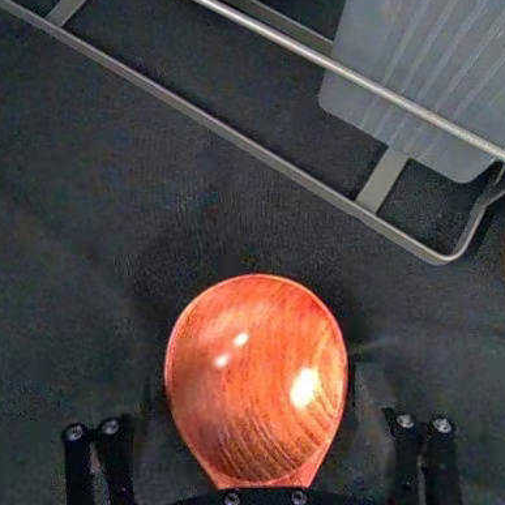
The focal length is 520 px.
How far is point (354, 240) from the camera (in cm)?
20.8
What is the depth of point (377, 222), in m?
0.202
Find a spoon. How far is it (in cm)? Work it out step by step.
Pixel: (257, 362)
Endpoints: (165, 384), (346, 378)
Span in the image = sqrt((346 - 165)^2 + (384 - 378)^2) = 181 px
True span ≈ 6.2 cm
Depth = focal length * true span / span in the image = 520 * 6.2 / 181 = 17.8 cm
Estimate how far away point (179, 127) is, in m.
0.225
